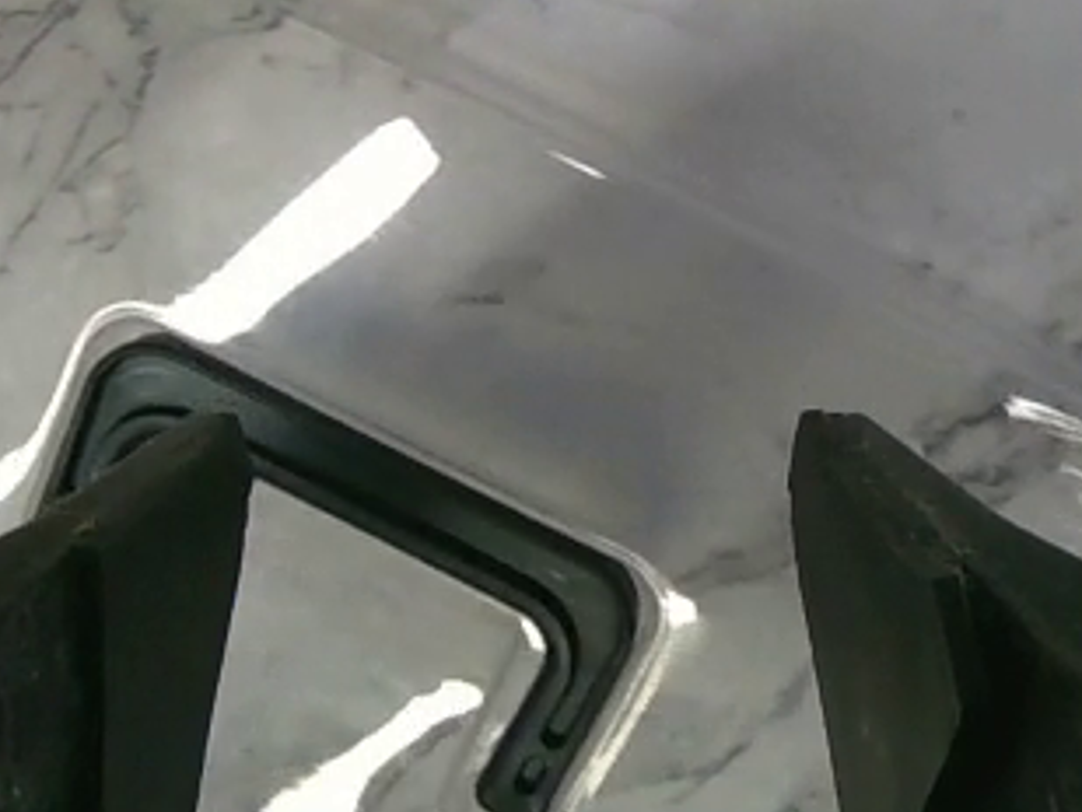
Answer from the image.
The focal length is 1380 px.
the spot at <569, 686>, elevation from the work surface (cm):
2.2
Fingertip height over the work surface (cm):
4.3
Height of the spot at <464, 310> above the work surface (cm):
0.0
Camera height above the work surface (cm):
18.3
